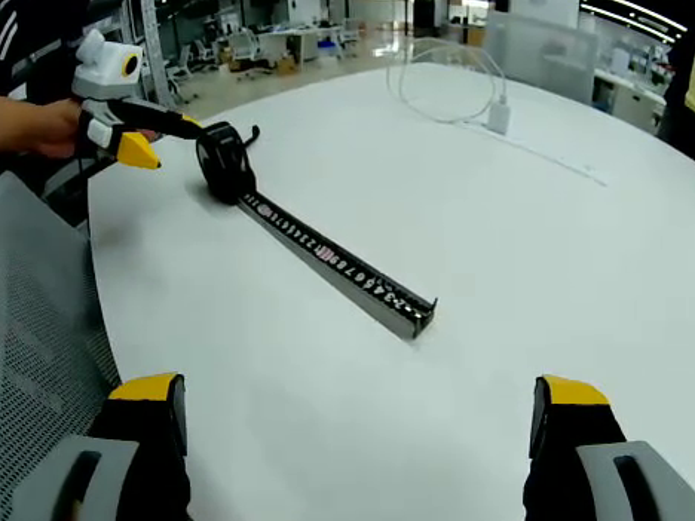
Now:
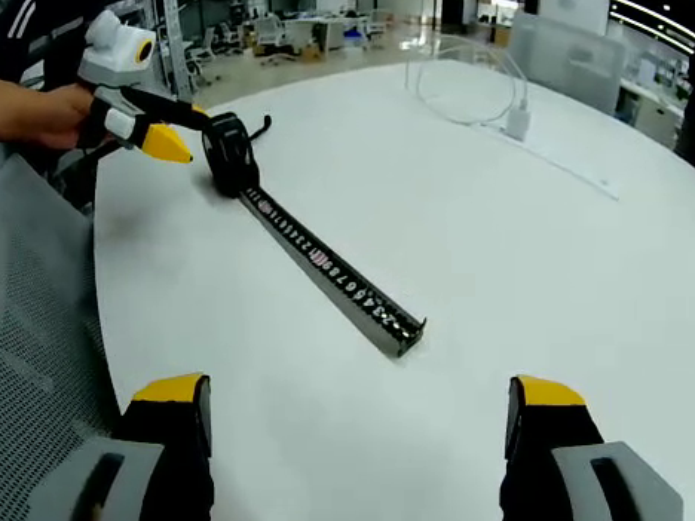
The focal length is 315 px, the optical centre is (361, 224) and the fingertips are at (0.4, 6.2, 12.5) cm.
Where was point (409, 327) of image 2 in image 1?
[421, 308]
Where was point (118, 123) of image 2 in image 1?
[98, 133]
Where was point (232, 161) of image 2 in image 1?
[228, 168]
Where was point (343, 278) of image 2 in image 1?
[351, 270]
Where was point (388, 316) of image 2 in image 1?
[399, 301]
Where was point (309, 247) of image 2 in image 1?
[314, 244]
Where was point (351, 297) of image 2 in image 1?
[361, 287]
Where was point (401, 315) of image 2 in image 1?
[412, 298]
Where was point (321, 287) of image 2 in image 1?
[329, 280]
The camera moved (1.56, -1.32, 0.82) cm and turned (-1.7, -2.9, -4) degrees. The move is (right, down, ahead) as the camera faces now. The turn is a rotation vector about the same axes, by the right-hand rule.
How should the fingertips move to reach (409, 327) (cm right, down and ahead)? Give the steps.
Same point in image 1: (421, 308)
Lens distortion: small
With the camera's turn undone = (421, 308) rotated by (1.7, 2.9, 4) degrees = (431, 303)
Shift in y = 303 - 327 = -24 px
Pixels from centre = 303 - 224 = 79 px
Depth = (focal length * move down - pixels from centre * move ahead) / shift = (315 * (-1.32) - 79 * 0.82) / (-24) = (-415.8 - 64.78) / (-24) = -480.58 / (-24) = 20.0 cm
Right of the camera ≈ 3.2 cm
Down from the camera ≈ 6.9 cm
From the fingertips = (right, down, depth) - fingertips = (3.2, 6.9, 20.0) - (0.4, 6.2, 12.5) = (2.8, 0.7, 7.5) cm
Between the fingers? no
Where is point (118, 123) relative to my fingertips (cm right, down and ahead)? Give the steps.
Same point in image 1: (98, 133)
Lens distortion: too large to triangulate
Depth ≈ 19.7 cm
Right of the camera ≈ -20.5 cm
Down from the camera ≈ -8.5 cm
From the fingertips = (right, down, depth) - fingertips = (-20.5, -8.5, 19.7) - (0.4, 6.2, 12.5) = (-20.9, -14.7, 7.2) cm
Between the fingers? no
